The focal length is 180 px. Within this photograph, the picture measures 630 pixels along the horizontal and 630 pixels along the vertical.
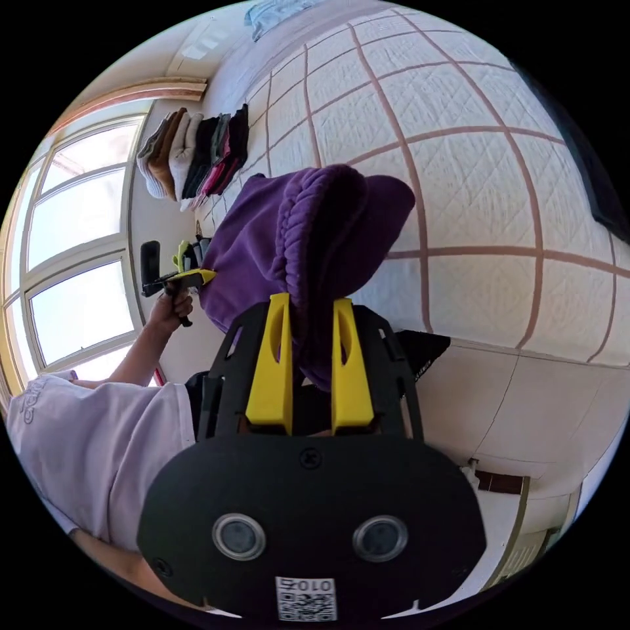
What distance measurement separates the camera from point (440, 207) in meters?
0.20

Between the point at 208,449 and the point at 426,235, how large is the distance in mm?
329

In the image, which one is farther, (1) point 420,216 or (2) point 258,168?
(2) point 258,168

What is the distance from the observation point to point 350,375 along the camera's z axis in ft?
0.24

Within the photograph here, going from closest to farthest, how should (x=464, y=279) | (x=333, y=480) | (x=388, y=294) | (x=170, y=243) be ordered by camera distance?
1. (x=333, y=480)
2. (x=464, y=279)
3. (x=388, y=294)
4. (x=170, y=243)

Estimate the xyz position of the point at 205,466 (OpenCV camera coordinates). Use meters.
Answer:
(-0.034, 0.044, 0.039)

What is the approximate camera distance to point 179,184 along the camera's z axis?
48.8 centimetres

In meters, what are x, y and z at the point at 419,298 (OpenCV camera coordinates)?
(0.174, -0.039, 0.280)

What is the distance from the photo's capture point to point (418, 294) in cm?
28.0

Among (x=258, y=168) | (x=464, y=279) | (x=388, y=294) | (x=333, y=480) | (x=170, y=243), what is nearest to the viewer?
(x=333, y=480)

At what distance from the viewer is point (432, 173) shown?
18.7cm

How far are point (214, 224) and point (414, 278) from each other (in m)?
0.99

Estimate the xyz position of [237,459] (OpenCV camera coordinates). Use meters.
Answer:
(-0.024, 0.041, 0.043)

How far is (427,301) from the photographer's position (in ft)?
0.89

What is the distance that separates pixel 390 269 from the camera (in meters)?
0.30

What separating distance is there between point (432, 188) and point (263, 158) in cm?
51.3

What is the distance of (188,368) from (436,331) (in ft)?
5.42

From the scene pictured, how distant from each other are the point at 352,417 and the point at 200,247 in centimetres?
102.8

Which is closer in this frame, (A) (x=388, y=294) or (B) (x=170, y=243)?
(A) (x=388, y=294)

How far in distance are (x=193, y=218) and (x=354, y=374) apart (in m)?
1.56

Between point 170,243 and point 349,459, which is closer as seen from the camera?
point 349,459

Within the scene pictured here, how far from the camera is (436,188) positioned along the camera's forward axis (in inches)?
7.64

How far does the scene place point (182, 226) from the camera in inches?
40.72
